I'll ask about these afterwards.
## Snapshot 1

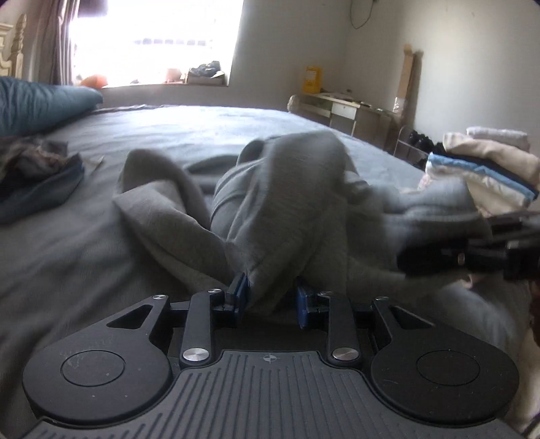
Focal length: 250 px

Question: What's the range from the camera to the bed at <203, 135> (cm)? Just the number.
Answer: 71

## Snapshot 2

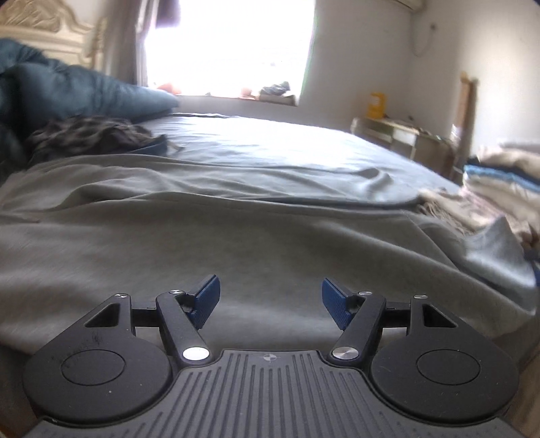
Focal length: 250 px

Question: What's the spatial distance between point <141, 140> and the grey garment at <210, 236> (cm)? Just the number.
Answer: 43

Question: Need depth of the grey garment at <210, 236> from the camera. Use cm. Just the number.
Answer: 26

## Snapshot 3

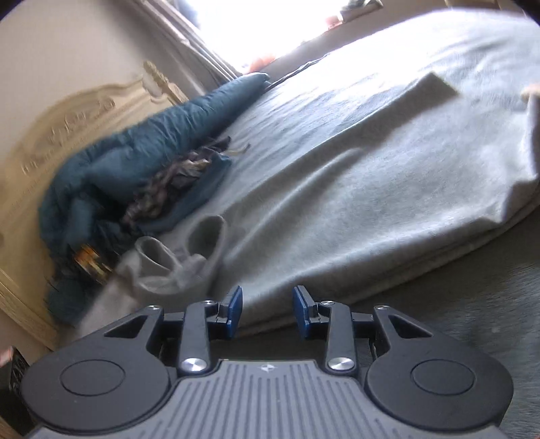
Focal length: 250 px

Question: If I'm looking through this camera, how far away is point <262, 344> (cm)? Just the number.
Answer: 16

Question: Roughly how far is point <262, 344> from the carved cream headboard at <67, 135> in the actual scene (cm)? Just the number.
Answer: 149

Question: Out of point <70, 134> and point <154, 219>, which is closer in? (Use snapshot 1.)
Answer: point <154, 219>

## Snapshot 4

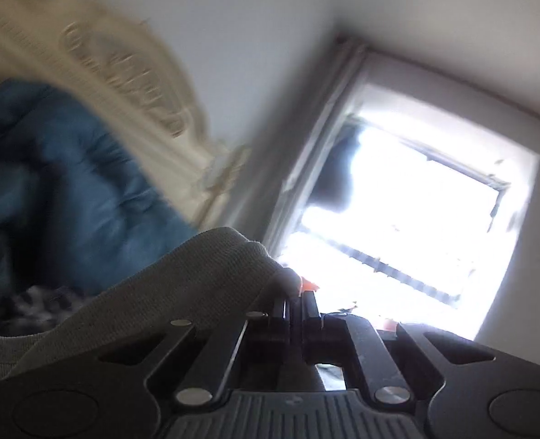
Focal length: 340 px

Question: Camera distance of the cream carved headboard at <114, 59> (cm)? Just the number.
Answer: 99

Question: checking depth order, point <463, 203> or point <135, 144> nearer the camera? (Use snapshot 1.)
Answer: point <463, 203>

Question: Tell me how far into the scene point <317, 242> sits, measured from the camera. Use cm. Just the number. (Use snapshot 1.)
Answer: 13

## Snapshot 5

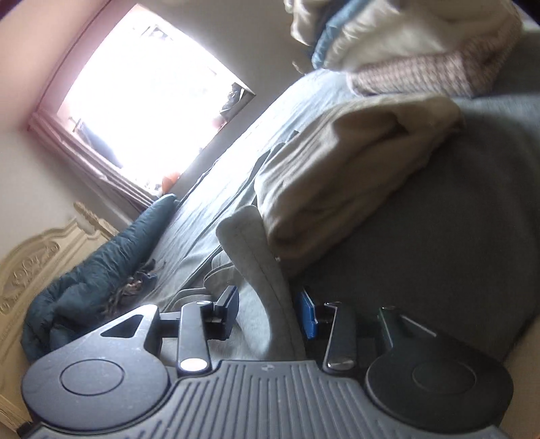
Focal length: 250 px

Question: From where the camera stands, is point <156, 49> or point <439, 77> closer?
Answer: point <439, 77>

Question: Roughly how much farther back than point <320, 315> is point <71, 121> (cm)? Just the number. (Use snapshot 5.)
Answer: 183

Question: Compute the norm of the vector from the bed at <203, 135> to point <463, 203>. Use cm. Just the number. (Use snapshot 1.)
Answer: 72

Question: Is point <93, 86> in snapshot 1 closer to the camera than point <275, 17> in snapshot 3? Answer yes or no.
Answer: yes

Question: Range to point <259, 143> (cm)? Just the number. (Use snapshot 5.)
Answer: 80

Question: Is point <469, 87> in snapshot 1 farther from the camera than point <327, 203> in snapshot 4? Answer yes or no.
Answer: no

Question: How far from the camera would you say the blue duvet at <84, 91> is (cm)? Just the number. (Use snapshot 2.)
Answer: 59

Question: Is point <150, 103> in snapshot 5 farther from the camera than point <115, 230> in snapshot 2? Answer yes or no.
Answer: yes

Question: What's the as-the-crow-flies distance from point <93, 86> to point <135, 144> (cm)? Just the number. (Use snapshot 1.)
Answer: 167

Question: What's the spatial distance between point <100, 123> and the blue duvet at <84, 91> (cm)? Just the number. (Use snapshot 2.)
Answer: 29

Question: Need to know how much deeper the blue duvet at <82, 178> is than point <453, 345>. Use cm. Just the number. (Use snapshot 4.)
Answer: 60

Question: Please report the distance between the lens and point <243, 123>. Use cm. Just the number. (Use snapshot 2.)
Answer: 127

